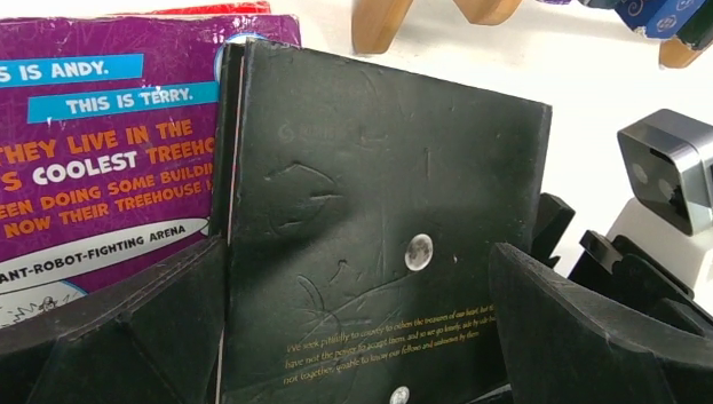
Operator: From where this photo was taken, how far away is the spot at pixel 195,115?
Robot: approximately 5.7 inches
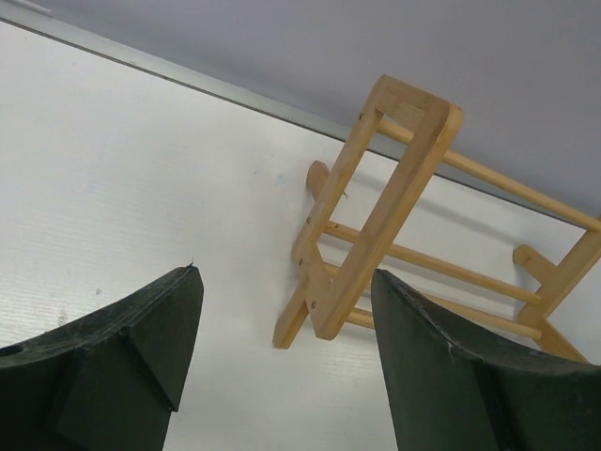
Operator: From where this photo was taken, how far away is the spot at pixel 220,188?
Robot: approximately 17.2 inches
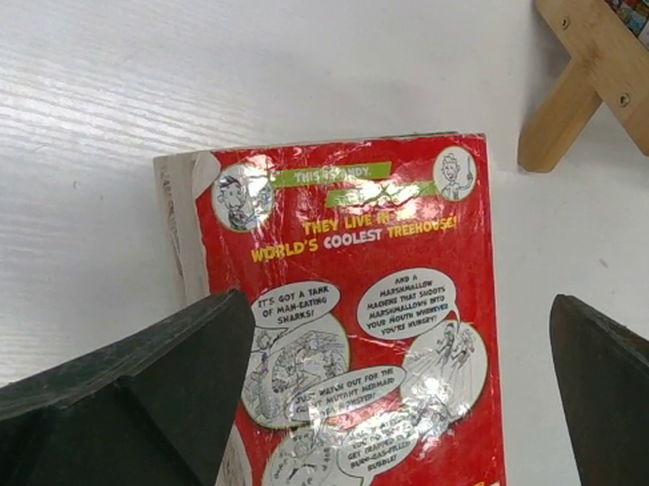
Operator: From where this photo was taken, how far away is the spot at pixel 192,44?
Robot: approximately 11.3 inches
